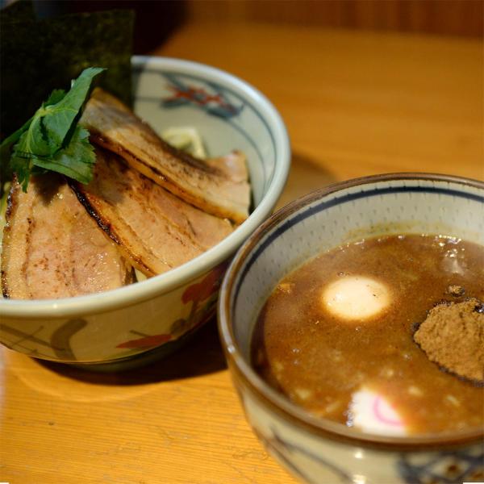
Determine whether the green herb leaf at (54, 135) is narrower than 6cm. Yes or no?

yes

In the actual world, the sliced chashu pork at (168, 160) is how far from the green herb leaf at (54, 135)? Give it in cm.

6.3

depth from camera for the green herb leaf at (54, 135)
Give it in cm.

46.2

